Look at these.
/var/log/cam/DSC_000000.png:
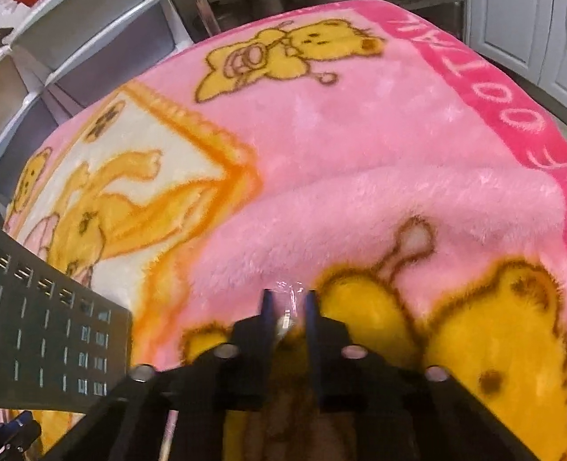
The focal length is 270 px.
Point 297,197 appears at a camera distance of 14.4 cm.
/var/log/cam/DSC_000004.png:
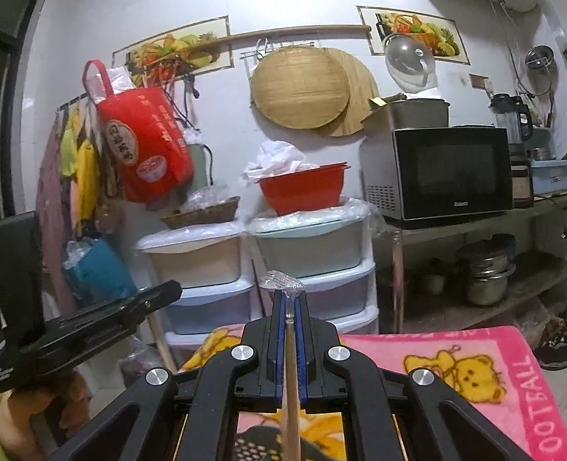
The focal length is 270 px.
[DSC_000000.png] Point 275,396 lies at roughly 10.7 cm from the camera.
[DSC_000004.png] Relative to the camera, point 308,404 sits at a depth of 6.6 cm.
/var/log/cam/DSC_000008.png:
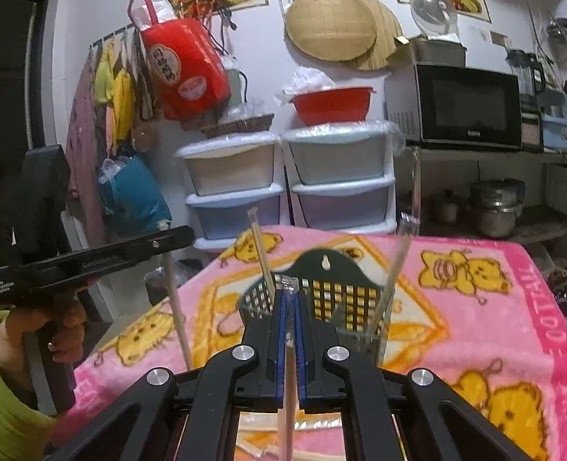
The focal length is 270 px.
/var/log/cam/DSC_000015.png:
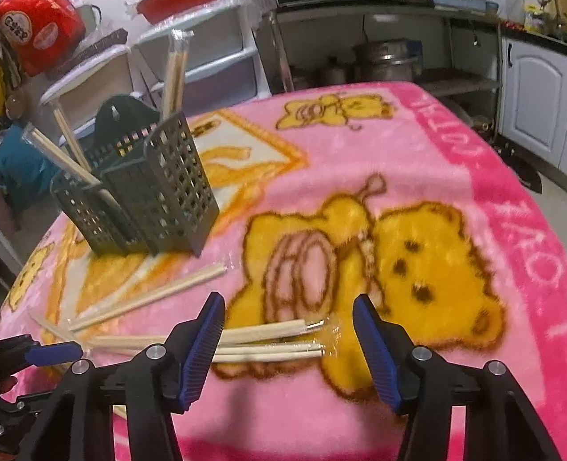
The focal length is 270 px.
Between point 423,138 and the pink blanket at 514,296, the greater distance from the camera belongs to point 423,138.
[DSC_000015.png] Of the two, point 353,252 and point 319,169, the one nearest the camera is point 353,252.
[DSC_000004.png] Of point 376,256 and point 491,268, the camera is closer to point 491,268.
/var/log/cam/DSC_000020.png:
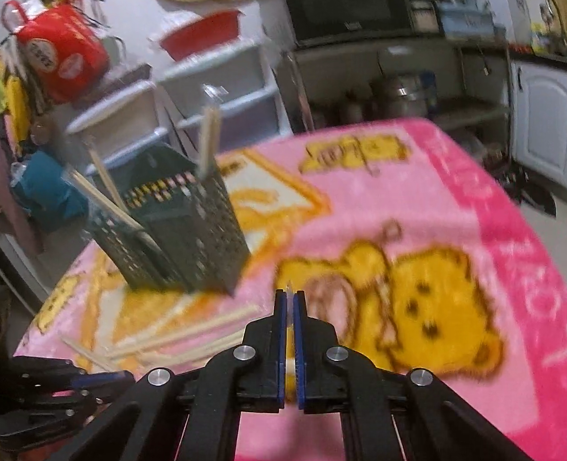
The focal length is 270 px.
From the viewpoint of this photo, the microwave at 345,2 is 59.5 cm away.
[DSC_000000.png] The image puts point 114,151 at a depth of 25.5 cm.
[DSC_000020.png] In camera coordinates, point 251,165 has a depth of 57.8 cm.
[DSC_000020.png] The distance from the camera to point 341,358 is 7.5 cm.
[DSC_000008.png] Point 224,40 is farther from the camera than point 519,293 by 59.1 cm.
